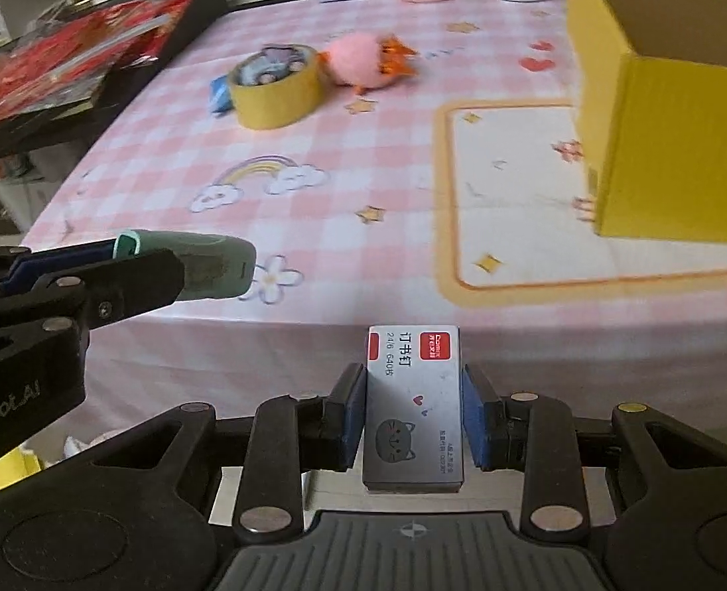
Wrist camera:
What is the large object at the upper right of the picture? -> It is a yellow box.
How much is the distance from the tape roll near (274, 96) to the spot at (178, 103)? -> 166 millimetres
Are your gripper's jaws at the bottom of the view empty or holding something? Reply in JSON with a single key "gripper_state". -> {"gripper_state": "holding something"}
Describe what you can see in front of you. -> A table covered with a pink and white checked cloth, decorated with stars, clouds and a rainbow, fills most of the view. My gripper is holding a small box near the table's edge, and another gripper on the left has a pale green object at its tip. On the table there are a yellow ring-shaped roll, a round pink and orange toy and a yellow box.
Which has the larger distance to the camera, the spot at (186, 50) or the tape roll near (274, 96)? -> the spot at (186, 50)
